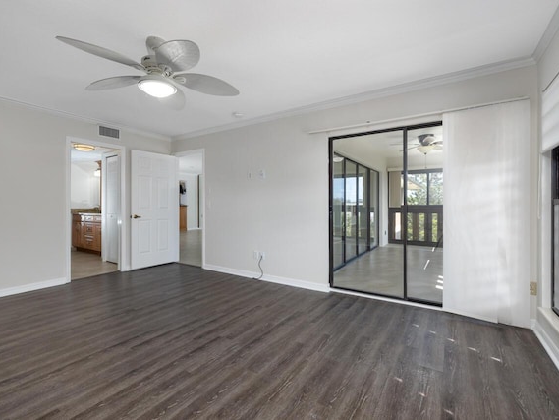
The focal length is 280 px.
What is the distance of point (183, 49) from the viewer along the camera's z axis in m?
1.83

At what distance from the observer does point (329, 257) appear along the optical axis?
3726 millimetres

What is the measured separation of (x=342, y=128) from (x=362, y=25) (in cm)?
145

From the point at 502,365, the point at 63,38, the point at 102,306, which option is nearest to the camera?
the point at 63,38

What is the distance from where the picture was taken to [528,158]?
253 cm

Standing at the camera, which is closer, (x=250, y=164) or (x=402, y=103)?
(x=402, y=103)

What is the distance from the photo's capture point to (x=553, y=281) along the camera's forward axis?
234 centimetres

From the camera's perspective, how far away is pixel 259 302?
329 cm

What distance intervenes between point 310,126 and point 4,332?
12.8ft

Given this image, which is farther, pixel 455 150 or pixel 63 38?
pixel 455 150

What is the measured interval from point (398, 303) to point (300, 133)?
2505 millimetres

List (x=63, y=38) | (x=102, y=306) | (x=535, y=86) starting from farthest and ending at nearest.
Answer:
(x=102, y=306)
(x=535, y=86)
(x=63, y=38)

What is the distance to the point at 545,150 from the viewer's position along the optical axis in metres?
2.28

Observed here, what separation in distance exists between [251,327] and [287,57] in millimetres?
2513

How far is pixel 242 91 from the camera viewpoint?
10.8 ft

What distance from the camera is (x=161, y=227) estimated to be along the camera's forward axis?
5301 millimetres

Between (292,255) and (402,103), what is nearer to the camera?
(402,103)

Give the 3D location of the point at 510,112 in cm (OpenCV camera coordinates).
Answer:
(212, -89, 257)

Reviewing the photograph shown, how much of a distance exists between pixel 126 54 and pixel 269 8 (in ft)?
4.59

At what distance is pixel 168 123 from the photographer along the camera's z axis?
460 cm

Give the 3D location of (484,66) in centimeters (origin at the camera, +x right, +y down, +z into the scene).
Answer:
(197, -137, 268)

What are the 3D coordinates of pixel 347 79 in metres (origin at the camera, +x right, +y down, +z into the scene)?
(0.72, -1.40, 2.98)

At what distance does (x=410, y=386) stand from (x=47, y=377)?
2.39 m
